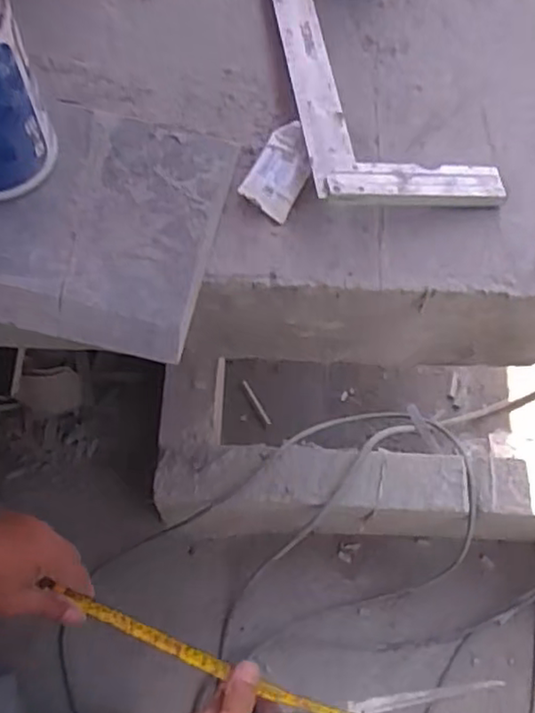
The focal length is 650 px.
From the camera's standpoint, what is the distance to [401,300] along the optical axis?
0.563 m

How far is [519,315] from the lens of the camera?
0.587 m

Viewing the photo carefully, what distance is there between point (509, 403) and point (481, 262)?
2.659 feet

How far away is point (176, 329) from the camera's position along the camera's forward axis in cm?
50.4

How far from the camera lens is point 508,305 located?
57.0 cm

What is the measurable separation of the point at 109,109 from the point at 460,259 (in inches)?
13.18

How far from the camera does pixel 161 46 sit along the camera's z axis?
667mm

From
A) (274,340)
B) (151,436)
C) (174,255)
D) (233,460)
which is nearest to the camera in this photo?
(174,255)

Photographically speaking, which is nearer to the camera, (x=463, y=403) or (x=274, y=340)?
(x=274, y=340)

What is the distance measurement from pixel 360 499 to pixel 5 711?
0.676 metres

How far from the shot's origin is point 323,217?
58.4cm

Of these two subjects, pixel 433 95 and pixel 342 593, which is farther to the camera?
pixel 342 593

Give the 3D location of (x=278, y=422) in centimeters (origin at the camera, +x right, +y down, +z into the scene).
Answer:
(2.2, 13.5, 129.2)

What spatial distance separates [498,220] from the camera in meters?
0.590

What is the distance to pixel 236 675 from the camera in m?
0.509

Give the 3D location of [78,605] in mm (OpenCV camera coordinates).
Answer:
(-177, 233, 584)

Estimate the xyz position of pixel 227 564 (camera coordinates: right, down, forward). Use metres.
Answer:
(-0.072, 0.368, 1.111)

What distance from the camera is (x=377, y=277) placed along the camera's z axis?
0.560 m

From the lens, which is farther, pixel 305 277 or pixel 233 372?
pixel 233 372

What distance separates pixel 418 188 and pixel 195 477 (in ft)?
1.969

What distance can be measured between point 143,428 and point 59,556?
661 mm

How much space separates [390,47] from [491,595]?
887mm

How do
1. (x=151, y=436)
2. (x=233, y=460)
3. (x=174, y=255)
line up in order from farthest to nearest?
(x=151, y=436)
(x=233, y=460)
(x=174, y=255)
